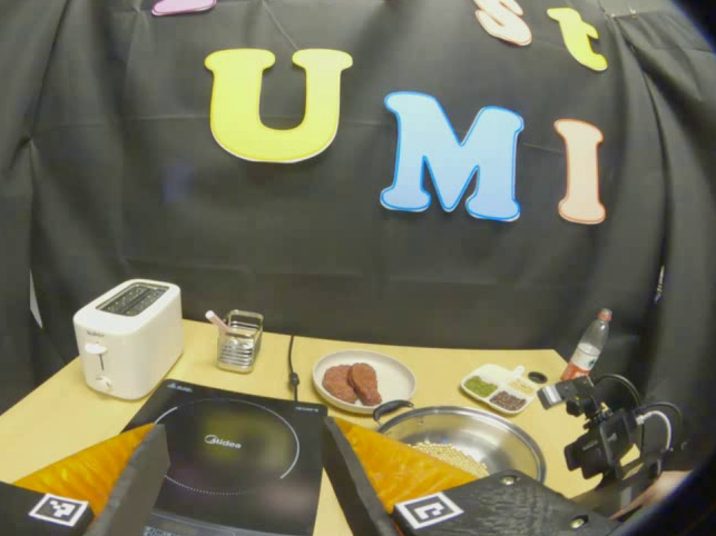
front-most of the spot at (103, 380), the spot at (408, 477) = the spot at (408, 477)
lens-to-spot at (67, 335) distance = 87 cm
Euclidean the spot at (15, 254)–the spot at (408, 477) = 111 cm
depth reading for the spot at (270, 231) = 85 cm
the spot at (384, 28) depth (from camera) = 74 cm
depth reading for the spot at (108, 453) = 9 cm
